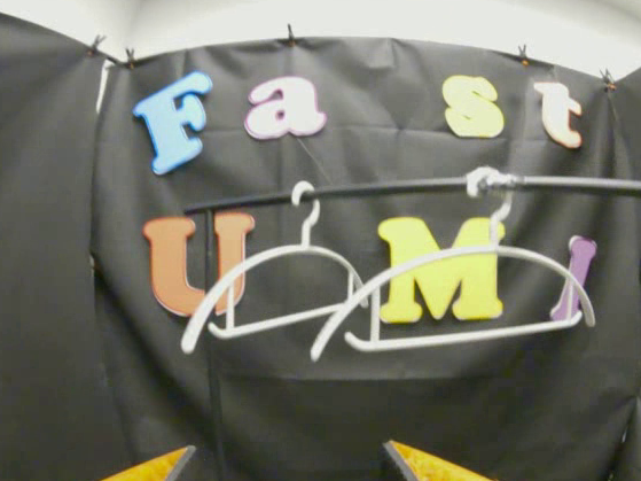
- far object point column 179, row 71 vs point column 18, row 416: point column 179, row 71
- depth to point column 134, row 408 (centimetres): 82
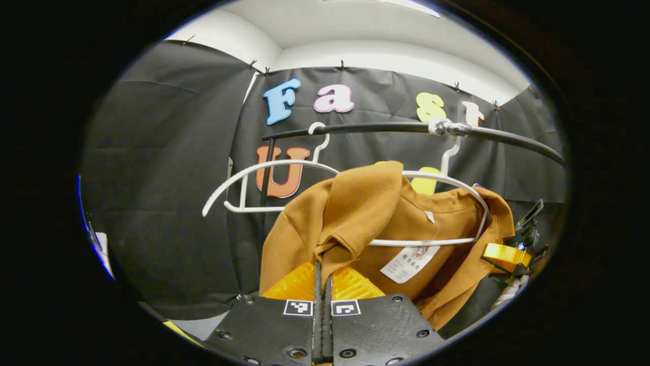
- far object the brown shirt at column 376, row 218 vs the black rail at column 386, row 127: black rail
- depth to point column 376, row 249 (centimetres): 17
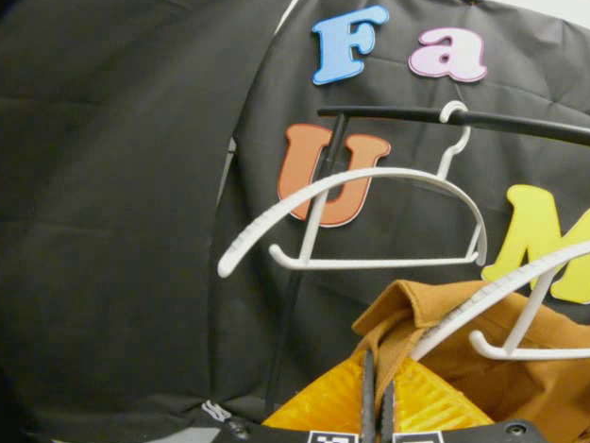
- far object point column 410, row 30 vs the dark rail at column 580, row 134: point column 410, row 30
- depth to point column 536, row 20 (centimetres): 47
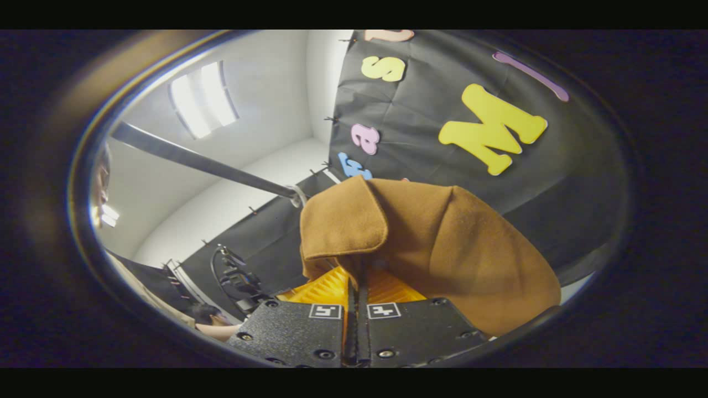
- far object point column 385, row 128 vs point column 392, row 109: point column 385, row 128
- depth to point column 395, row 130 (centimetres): 61
